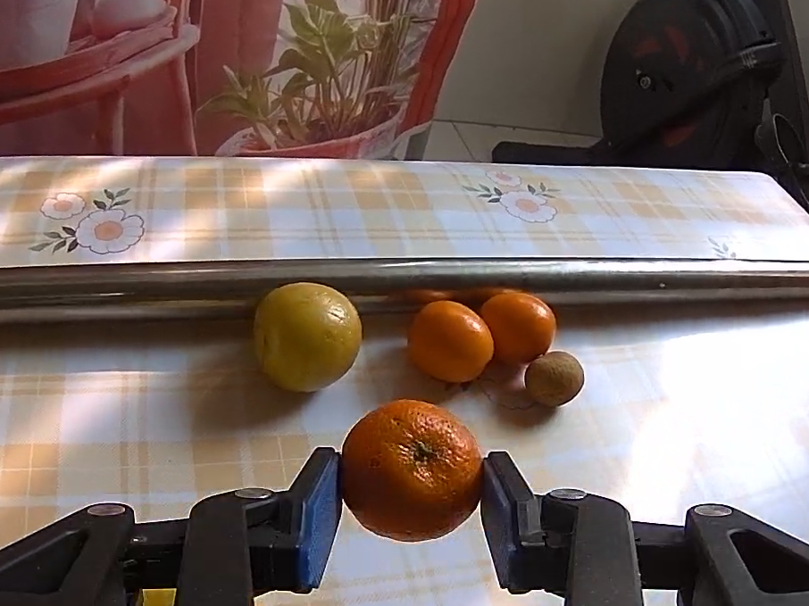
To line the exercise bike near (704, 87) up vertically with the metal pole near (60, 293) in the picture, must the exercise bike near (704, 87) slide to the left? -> yes
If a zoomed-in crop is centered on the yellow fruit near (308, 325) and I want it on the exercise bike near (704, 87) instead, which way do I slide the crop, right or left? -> right
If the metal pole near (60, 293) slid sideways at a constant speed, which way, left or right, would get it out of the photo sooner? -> left
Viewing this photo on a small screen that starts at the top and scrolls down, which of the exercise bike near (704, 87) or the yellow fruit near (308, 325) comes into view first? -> the exercise bike
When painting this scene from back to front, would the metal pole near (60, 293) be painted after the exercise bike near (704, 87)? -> yes
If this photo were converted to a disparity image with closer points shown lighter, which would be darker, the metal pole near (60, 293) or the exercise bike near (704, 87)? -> the exercise bike
